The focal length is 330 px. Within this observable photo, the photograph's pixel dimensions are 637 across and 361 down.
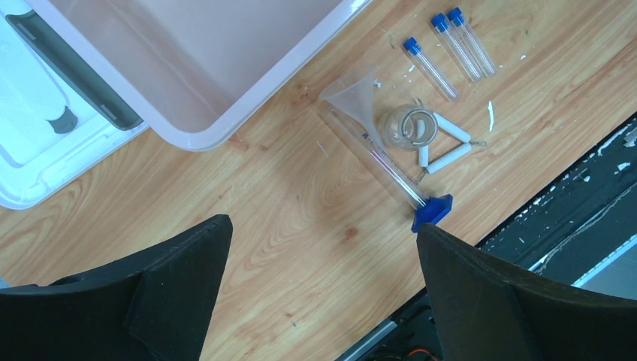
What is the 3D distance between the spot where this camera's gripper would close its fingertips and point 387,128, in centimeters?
20.3

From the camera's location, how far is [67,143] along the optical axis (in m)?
0.355

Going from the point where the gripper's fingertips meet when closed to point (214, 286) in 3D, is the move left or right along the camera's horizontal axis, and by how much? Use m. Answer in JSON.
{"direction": "left", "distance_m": 0.043}

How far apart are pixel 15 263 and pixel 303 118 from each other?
1.256 ft

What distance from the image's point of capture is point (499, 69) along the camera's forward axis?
359mm

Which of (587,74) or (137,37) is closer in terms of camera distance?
(137,37)

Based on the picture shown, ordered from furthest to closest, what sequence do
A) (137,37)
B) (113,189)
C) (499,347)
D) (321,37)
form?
(113,189), (137,37), (321,37), (499,347)

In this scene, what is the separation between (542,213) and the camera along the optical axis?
15.34 inches

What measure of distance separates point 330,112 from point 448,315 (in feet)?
0.928

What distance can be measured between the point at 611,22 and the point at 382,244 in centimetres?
35.3

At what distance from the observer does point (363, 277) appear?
1.307ft

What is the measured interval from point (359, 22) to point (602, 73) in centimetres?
28.1

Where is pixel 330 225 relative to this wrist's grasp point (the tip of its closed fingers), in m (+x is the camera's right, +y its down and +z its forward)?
(0.008, 0.030, 0.236)

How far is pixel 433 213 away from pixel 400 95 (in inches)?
5.30

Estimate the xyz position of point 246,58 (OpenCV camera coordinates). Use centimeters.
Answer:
(-8.3, -13.5, 34.7)

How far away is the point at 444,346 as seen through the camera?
115 millimetres

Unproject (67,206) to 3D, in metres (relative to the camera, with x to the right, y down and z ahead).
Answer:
(-0.297, 0.026, 0.372)

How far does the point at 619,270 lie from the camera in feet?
1.321

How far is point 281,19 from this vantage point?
1.117ft

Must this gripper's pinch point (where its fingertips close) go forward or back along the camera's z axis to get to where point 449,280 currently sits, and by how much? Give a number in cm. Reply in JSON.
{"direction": "back", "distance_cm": 4.0}

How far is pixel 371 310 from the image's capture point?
0.406m

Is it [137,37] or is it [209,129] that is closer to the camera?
[209,129]

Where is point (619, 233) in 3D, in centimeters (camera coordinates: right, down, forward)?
(36.2, 6.1, 39.3)

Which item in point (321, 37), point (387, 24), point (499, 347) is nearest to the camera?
point (499, 347)

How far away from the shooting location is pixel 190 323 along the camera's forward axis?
10.7 centimetres

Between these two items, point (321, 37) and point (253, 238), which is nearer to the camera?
point (321, 37)

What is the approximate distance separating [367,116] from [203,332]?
26.7cm
